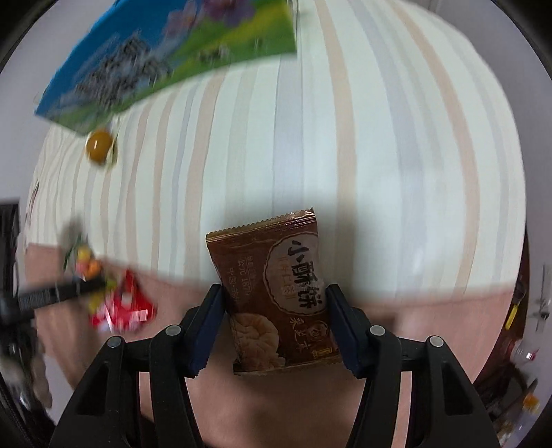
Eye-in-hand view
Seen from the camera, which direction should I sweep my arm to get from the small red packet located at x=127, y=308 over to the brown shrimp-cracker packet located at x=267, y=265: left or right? right
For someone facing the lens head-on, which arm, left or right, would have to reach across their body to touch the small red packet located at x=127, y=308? left
